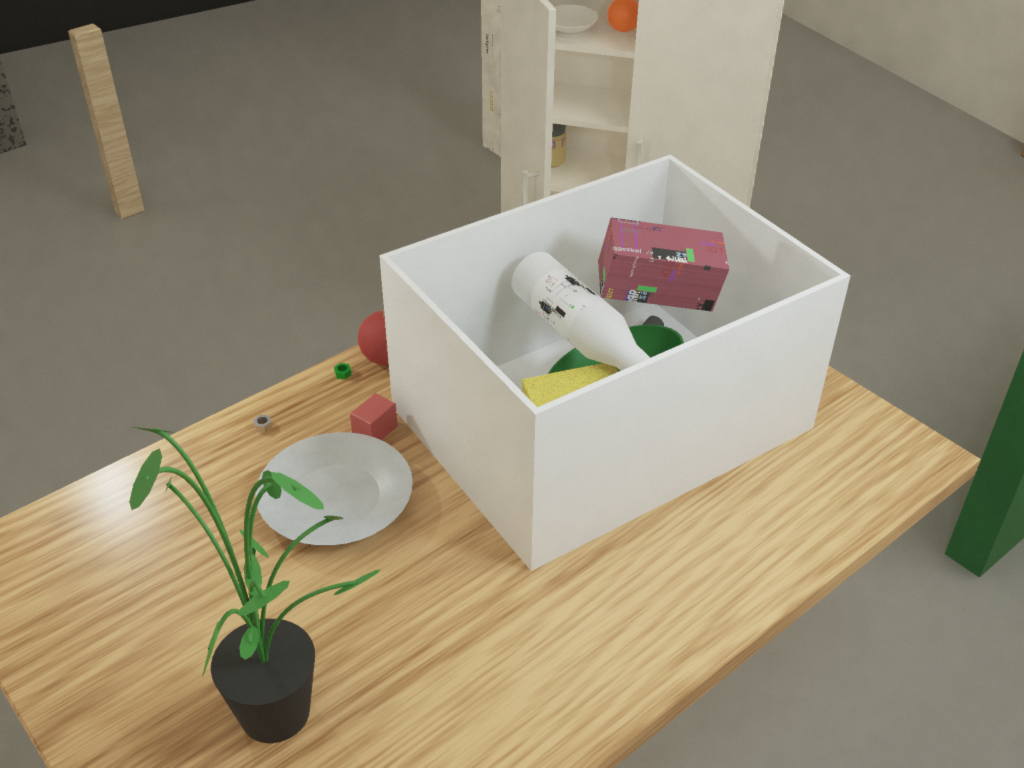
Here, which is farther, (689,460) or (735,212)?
(735,212)

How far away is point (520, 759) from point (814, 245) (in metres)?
2.257

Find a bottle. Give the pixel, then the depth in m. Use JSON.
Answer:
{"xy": [576, 311], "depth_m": 1.237}

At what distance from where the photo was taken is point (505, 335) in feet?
4.593

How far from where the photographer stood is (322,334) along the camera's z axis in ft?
8.912

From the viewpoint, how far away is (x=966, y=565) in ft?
7.141

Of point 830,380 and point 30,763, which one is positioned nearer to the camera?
point 830,380

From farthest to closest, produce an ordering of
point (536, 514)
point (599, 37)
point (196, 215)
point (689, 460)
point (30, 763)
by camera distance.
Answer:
1. point (196, 215)
2. point (599, 37)
3. point (30, 763)
4. point (689, 460)
5. point (536, 514)

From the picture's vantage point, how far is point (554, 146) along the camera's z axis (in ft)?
8.472

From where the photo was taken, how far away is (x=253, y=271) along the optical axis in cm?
290.9

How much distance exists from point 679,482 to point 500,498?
0.206m

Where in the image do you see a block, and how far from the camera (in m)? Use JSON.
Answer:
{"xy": [374, 417], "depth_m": 1.299}

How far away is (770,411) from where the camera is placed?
1.269 m

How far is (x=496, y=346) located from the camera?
140.2 centimetres

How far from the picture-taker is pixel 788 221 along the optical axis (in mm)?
3099

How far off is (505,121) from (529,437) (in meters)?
1.513

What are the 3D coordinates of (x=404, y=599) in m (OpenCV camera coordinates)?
(-0.109, 0.218, 1.152)

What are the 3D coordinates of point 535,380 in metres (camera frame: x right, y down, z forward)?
(0.025, -0.004, 1.231)
